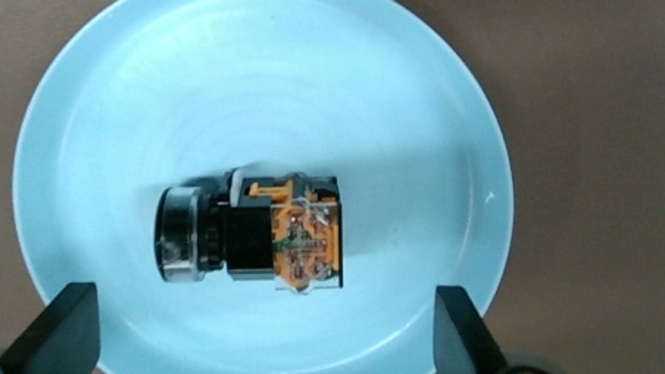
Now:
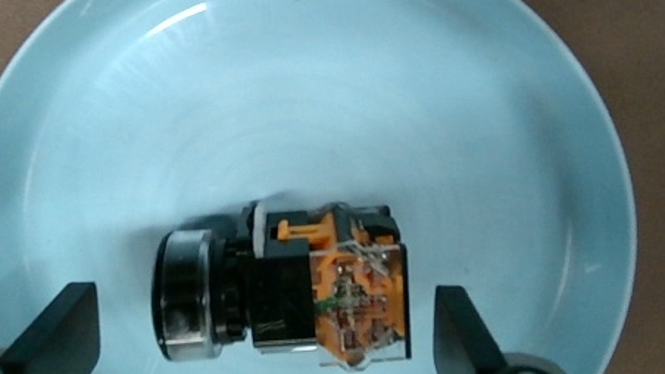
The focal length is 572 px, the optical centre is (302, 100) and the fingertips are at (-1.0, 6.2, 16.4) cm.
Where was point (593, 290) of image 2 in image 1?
[485, 244]
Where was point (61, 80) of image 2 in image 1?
[91, 71]
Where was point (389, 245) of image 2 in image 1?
[330, 202]
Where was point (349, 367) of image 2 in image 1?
[297, 291]
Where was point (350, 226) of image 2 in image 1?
[305, 189]
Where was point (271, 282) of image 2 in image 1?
[242, 225]
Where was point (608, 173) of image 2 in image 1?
[495, 158]
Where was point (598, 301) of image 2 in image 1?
[488, 252]
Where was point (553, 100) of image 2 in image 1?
[459, 103]
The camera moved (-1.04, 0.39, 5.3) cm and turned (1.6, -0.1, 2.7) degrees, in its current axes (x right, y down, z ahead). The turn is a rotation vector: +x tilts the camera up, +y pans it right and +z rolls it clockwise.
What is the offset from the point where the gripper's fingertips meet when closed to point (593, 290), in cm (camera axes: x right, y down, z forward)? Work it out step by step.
In image 1: (485, 244)
Lens distortion: small
Corrected for the turn = (485, 244) rotated by (-1.6, 0.1, -2.7) degrees = (494, 252)
Parallax in x = 494 − 593 = -99 px
Pixels from centre = 494 − 302 = 192 px
Depth = (focal length × move right − pixels from centre × move ahead) ÷ parallax = (572 × (-1.04) − 192 × 5.3) ÷ (-99) = (-594.88 − 1017.6) ÷ (-99) = -1612.48 ÷ (-99) = 16.3 cm
Right of the camera = (x − centre x) × depth ÷ focal length = (593 − 302) × 16.3 ÷ 572 = 8.3 cm
Down from the camera = (y − centre y) × depth ÷ focal length = (290 − 100) × 16.3 ÷ 572 = 5.4 cm
Offset = (right, down, depth) − fingertips = (8.3, 5.4, 16.3) − (-1.0, 6.2, 16.4) = (9.3, -0.8, -0.1) cm
If I closed now, would that point be between the fingertips? no
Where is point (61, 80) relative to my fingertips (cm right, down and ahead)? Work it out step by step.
In image 1: (91, 71)
Lens distortion: small
Corrected for the turn = (91, 71) rotated by (-1.6, 0.1, -2.7) degrees = (92, 97)
Parallax in x = 92 − 61 = 31 px
Pixels from centre = 92 − 302 = -210 px
Depth = (focal length × move right − pixels from centre × move ahead) ÷ parallax = (572 × (-1.04) − (-210) × 5.3) ÷ 31 = (-594.88 − (-1113)) ÷ 31 = 518.12 ÷ 31 = 16.7 cm
Right of the camera = (x − centre x) × depth ÷ focal length = (61 − 302) × 16.7 ÷ 572 = -7.0 cm
Down from the camera = (y − centre y) × depth ÷ focal length = (80 − 100) × 16.7 ÷ 572 = -0.6 cm
Offset = (right, down, depth) − fingertips = (-7.0, -0.6, 16.7) − (-1.0, 6.2, 16.4) = (-6.0, -6.8, 0.3) cm
If I closed now, would that point be between the fingertips? no
